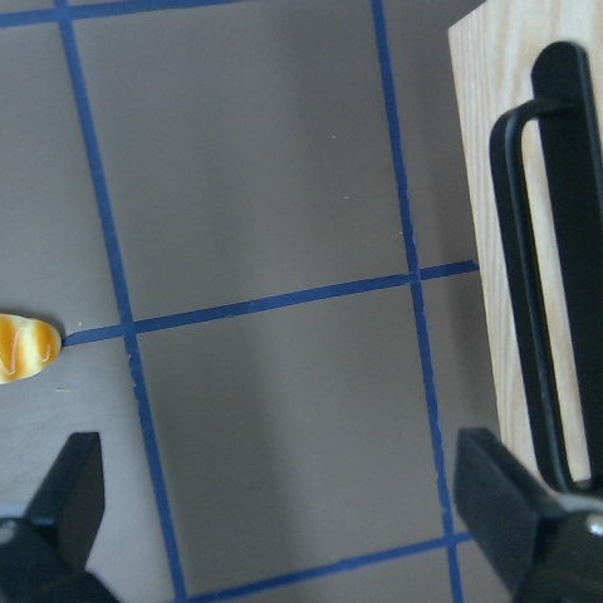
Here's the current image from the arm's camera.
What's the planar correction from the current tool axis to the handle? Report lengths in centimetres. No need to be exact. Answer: right by 14 cm, then up by 10 cm
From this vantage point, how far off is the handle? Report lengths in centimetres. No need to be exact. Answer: 27 cm
